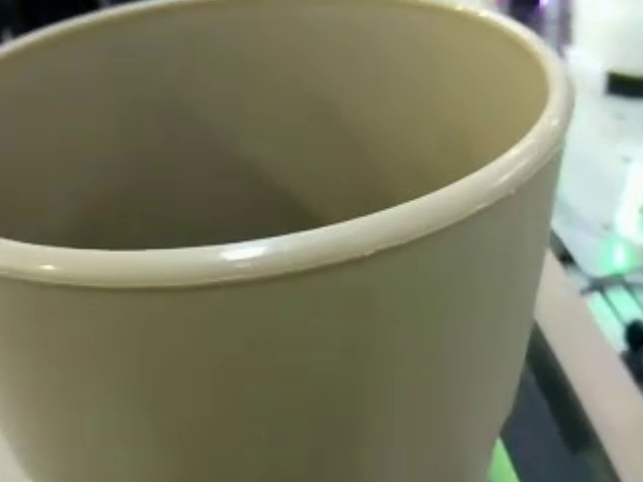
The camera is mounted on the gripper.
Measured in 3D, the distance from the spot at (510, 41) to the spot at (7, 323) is 0.069 metres.
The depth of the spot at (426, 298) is 0.063 metres.
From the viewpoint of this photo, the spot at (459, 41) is 0.101 metres away.
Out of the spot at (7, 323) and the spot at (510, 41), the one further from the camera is the spot at (510, 41).
